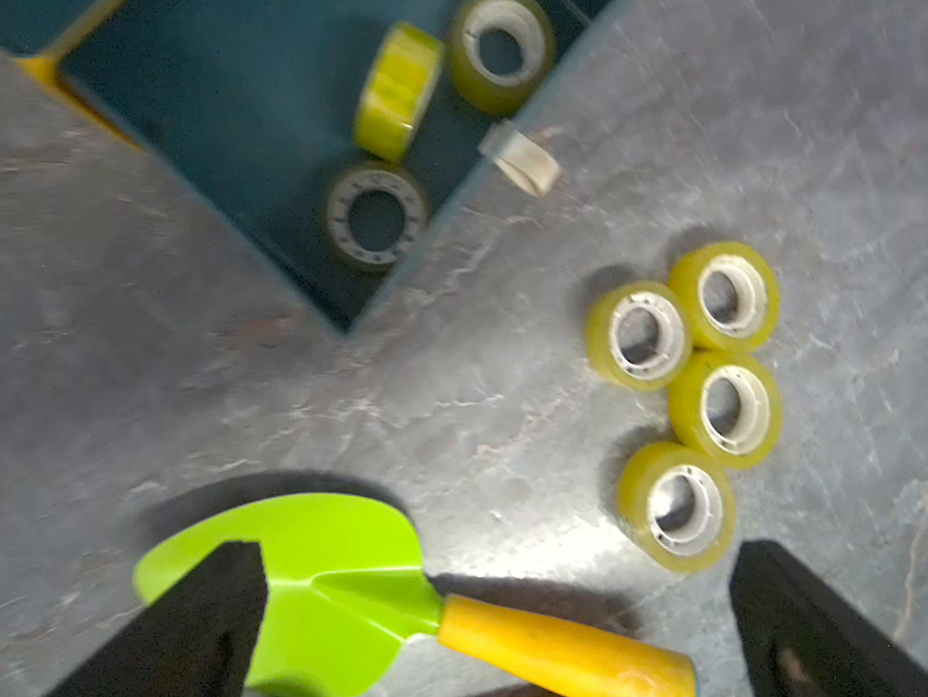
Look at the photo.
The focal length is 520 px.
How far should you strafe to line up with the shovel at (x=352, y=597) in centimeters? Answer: left by 5.4 cm
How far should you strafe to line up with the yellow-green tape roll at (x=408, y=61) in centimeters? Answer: left by 2.9 cm
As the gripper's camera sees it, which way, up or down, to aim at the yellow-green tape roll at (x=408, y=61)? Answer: up
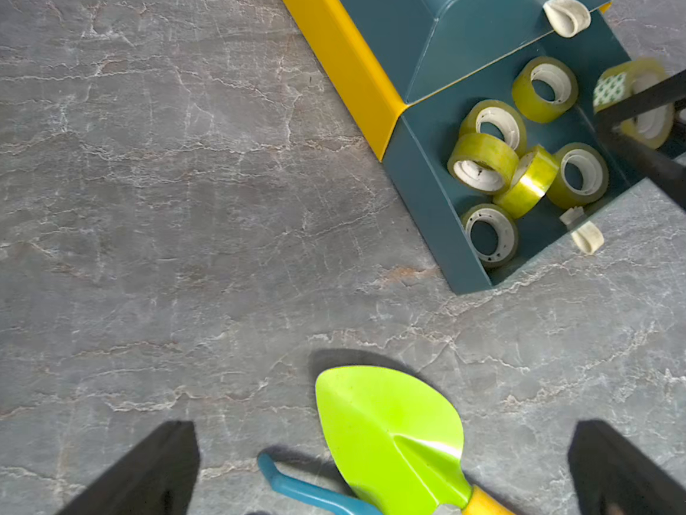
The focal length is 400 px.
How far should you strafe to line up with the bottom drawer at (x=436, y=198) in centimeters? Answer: right by 3.6 cm
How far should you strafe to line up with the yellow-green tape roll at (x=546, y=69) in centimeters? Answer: right by 14.0 cm
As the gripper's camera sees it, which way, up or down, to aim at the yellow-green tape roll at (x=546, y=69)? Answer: up
